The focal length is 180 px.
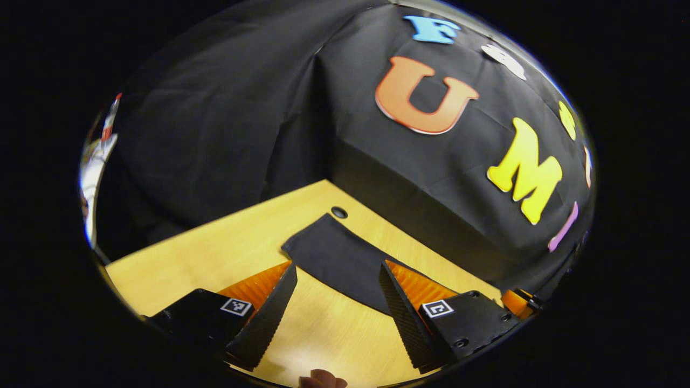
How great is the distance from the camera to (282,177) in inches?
27.55

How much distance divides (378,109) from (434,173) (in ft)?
0.930

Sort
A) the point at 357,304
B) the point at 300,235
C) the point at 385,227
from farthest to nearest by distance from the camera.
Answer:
1. the point at 385,227
2. the point at 300,235
3. the point at 357,304

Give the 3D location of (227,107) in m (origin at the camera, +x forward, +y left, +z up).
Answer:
(0.383, 0.373, 0.322)

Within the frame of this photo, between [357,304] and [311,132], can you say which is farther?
[311,132]

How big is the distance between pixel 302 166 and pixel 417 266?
1.923 feet

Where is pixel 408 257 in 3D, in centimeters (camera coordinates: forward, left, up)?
(47.4, -19.5, -21.3)

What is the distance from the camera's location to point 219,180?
0.533 m

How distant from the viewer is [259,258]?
258mm

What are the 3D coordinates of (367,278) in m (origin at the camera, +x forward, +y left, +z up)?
(0.328, -0.048, -0.199)

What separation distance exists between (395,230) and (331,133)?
446 millimetres

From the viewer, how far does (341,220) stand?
486 mm

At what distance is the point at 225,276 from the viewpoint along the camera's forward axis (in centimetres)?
19.1

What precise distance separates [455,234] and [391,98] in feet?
1.832

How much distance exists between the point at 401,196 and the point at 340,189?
9.06 inches

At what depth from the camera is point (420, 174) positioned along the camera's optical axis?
0.487 metres

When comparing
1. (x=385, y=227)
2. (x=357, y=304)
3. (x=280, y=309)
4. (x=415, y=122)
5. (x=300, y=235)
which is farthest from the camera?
(x=385, y=227)

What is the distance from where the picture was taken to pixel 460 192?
0.452 metres

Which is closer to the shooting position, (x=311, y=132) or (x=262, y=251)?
(x=262, y=251)

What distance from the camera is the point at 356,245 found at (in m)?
0.410

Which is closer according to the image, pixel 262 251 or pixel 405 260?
pixel 262 251

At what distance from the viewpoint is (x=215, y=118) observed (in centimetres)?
37.8

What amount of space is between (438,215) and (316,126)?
554mm
